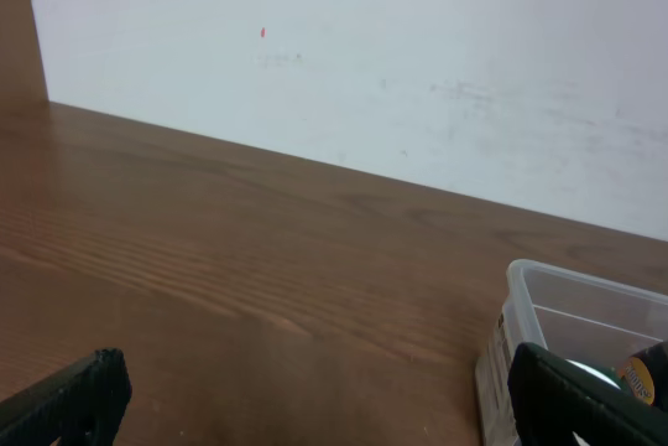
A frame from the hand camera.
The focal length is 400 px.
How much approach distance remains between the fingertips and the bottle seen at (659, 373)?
Estimated 10.4 centimetres.
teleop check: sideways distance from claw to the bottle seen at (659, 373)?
About 21.0 centimetres to the right.
